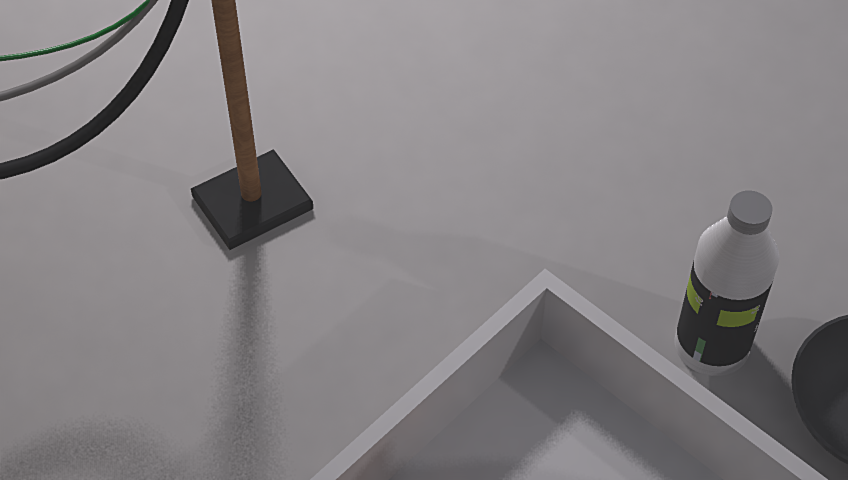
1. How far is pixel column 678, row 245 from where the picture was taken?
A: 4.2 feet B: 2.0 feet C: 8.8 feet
A
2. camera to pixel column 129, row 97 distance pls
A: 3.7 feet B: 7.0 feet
A
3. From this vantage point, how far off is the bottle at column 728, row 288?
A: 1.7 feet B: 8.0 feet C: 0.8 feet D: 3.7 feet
D
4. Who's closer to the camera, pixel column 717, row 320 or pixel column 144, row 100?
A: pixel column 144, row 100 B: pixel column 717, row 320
B
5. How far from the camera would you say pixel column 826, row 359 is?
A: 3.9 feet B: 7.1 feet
A
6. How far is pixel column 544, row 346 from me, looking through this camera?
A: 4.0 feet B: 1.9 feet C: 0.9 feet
A
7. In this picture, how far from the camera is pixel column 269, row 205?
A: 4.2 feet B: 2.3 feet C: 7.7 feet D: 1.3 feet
A
